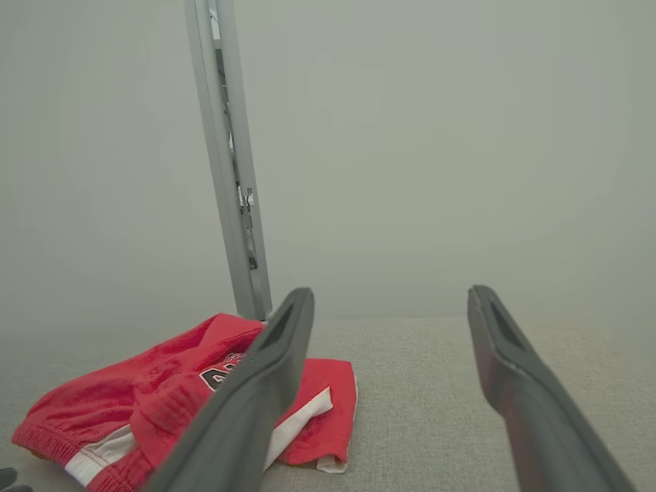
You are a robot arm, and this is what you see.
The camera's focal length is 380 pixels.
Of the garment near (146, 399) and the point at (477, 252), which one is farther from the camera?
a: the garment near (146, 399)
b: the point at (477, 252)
b
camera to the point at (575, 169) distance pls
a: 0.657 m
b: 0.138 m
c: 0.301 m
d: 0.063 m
a
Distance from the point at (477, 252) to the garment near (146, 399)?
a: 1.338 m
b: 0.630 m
b
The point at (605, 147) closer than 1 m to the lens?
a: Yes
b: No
a
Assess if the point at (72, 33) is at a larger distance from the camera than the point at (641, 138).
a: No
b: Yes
b
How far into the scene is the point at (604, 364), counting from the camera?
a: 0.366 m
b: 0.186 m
a
